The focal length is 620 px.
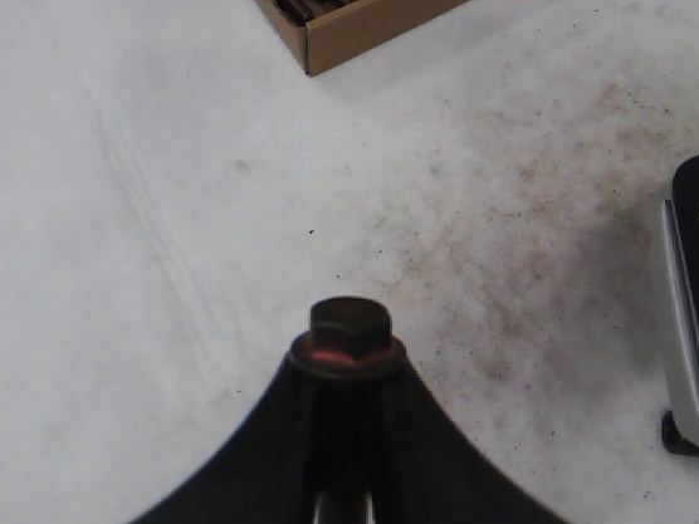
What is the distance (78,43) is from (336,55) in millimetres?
151

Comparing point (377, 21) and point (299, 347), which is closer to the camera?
point (299, 347)

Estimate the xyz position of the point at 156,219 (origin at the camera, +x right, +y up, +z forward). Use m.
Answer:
(-0.098, 0.022, 0.312)

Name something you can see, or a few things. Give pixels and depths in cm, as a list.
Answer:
- rusty bolt (351,336): 10.0 cm
- box (407,6): 33.6 cm

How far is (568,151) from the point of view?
0.329 meters

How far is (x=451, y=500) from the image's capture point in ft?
0.236

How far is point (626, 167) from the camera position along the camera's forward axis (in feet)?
1.066

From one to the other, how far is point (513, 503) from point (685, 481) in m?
0.242

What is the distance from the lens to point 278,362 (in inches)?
11.30

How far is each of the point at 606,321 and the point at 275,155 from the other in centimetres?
18.2

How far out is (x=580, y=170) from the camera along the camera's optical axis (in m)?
0.324

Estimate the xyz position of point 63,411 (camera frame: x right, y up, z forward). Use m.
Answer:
(-0.127, -0.066, 0.279)

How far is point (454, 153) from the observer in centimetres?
32.8

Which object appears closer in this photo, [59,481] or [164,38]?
[59,481]

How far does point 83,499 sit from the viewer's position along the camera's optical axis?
266 millimetres

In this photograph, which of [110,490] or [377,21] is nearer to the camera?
[110,490]

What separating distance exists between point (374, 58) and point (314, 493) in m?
0.291

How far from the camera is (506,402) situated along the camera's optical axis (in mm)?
282
